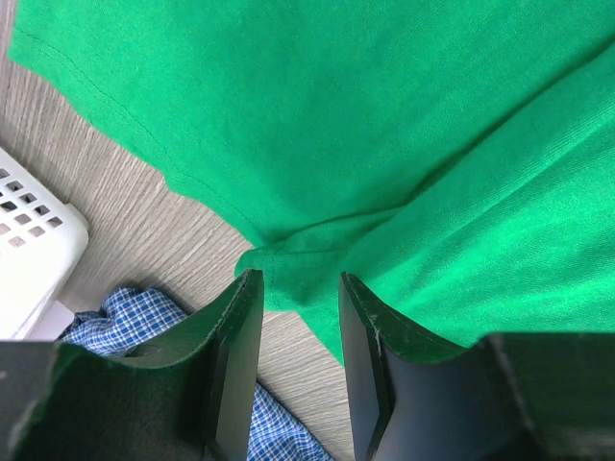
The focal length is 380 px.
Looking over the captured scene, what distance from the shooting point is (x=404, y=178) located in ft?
0.472

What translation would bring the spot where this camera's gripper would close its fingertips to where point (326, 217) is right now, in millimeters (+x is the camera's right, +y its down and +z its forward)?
(11, -25, 19)

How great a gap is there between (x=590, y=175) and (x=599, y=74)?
2.9 cm

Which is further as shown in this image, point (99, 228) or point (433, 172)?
point (99, 228)

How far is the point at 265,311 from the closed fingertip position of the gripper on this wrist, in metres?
0.103

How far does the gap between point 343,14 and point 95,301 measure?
12.50 inches

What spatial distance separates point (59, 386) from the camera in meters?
0.032

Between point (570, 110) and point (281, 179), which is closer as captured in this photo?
point (570, 110)

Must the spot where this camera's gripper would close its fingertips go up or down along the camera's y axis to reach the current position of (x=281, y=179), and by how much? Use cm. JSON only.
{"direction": "up", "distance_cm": 4.1}

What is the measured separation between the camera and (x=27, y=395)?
0.102ft

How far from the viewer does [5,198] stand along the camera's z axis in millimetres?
223

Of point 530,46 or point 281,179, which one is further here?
point 281,179

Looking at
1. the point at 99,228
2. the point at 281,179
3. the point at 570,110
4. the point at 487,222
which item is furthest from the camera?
the point at 99,228

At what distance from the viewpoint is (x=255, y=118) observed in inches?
6.01

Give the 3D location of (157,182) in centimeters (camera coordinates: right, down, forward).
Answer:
(-8.7, -2.9, 21.6)

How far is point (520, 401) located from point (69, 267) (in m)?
0.281

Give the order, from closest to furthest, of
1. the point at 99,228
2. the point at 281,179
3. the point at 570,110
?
the point at 570,110
the point at 281,179
the point at 99,228

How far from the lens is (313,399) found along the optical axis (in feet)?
0.928

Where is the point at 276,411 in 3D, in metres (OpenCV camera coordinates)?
(-0.025, 0.139, 0.291)

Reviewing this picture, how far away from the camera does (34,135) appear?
0.234 meters

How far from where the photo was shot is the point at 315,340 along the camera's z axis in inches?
9.47

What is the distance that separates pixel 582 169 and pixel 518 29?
0.151ft

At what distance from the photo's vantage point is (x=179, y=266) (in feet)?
0.831

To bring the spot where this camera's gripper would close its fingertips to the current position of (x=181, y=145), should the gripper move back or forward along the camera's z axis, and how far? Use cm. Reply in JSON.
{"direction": "forward", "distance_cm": 2.7}

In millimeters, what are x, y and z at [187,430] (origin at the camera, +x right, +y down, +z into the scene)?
(-20, 33, 62)

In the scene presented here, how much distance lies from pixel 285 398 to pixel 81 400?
0.287 m

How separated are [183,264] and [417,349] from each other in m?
0.206
